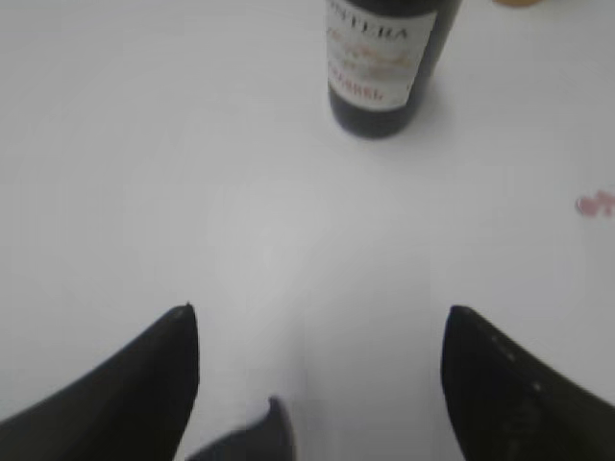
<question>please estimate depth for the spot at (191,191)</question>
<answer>About 28.1 cm</answer>
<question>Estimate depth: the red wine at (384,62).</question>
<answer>About 20.4 cm</answer>
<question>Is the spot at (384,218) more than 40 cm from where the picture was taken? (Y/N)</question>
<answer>N</answer>
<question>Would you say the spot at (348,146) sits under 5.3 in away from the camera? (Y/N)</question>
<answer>N</answer>
